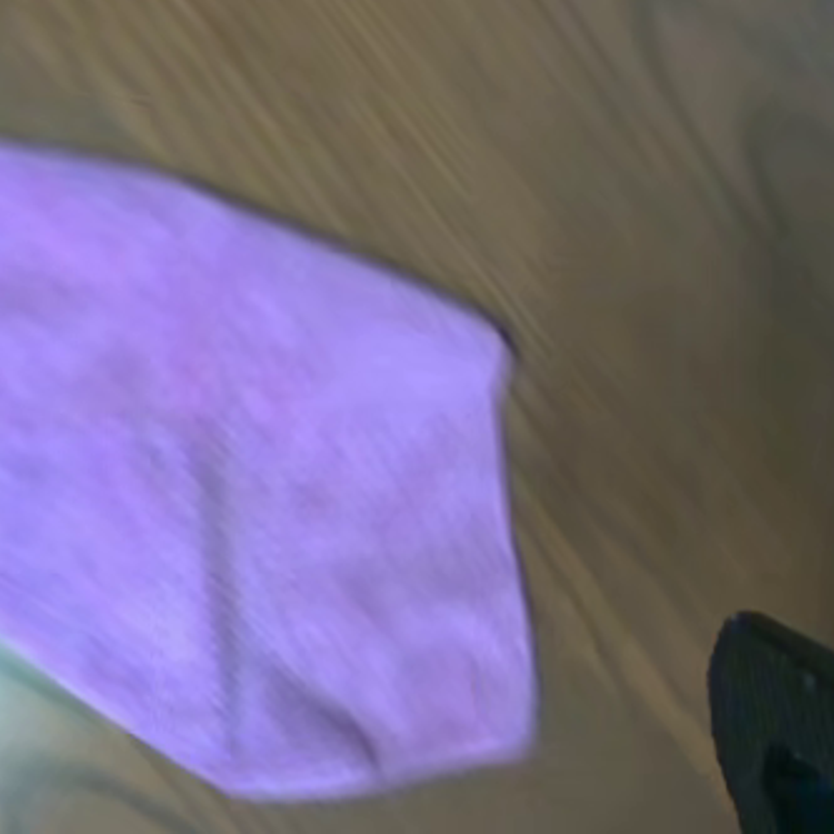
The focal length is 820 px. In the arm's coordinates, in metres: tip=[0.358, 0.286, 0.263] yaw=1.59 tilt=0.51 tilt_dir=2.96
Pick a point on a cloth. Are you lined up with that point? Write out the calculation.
Cloth: pixel (164, 444)
Where the gripper would land: (237, 500)
Gap right in the image ≈ -0.034 m
Gap up in the image ≈ 0.025 m
Image right, in the arm's axes = (cos(yaw), sin(yaw)) = (cos(1.59), sin(1.59)) = (-0.019, 1.000)
Image up, in the arm's axes = (-sin(yaw), cos(yaw)) = (-1.000, -0.019)
Move = gap right × image right + gap up × image up = -0.034 × (-0.019, 1.000) + 0.025 × (-1.000, -0.019) = (-0.024, -0.034) m
Goal = tip + move = (0.358, 0.286) + (-0.024, -0.034) = (0.334, 0.252) m
Length of the move = √((-0.024)² + (-0.034)²) = 0.042 m
Lined up (within 0.02 m)? 0.042 ≥ 0.02, so no
